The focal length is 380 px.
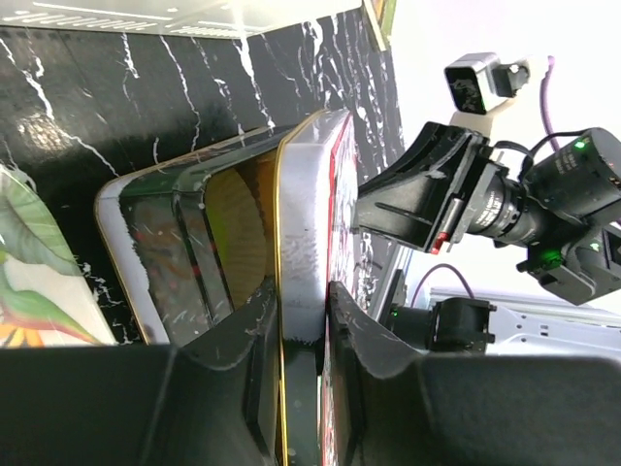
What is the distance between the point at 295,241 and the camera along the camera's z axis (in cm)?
11.3

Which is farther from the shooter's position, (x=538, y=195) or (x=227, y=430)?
(x=538, y=195)

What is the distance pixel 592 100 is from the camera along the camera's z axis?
1.863 ft

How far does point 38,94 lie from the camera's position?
0.15 meters

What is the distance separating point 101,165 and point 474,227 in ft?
0.91

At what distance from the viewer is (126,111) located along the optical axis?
0.18 metres

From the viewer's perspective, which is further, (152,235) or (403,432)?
(152,235)

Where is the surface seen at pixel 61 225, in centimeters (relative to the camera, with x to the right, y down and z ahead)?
(-10.6, -0.5, 15.9)

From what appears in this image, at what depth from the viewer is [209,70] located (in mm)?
234

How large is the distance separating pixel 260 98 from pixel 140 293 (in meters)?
0.18

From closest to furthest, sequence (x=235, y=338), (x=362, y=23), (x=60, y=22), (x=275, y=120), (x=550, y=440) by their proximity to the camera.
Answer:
(x=550, y=440)
(x=235, y=338)
(x=60, y=22)
(x=275, y=120)
(x=362, y=23)

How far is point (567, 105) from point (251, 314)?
26.64 inches

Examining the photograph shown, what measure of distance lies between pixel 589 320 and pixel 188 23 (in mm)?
758

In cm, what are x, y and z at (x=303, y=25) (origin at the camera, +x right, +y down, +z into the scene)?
(-0.8, -19.0, 33.8)

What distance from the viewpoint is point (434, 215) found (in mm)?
299

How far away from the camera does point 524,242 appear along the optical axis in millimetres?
346

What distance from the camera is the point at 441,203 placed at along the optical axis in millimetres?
295
